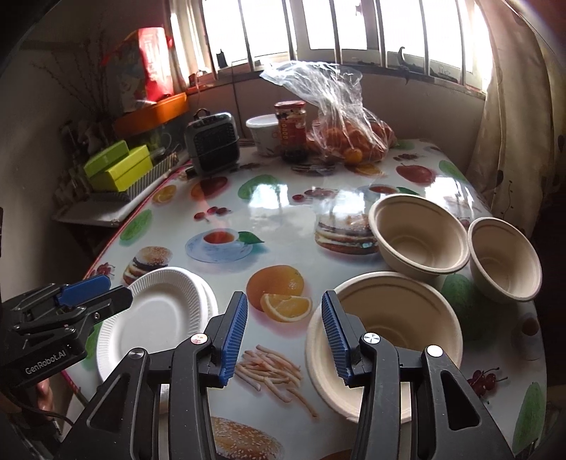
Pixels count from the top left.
Prompt: Tell me how far it is between the beige plate located at [318, 364] and point [210, 97]. Use cm.
Response: That's roughly 82 cm.

Prompt: Of point [224, 171] and the beige plate located at [318, 364], which has the smaller depth?
Response: It looks like the beige plate located at [318, 364] is nearer.

Prompt: Kindly provide the distance between point [334, 387] and point [451, 165]. Use cm.
Response: About 53 cm apart.

Prompt: the depth at point [451, 165], in cm?
Response: Close to 38 cm.

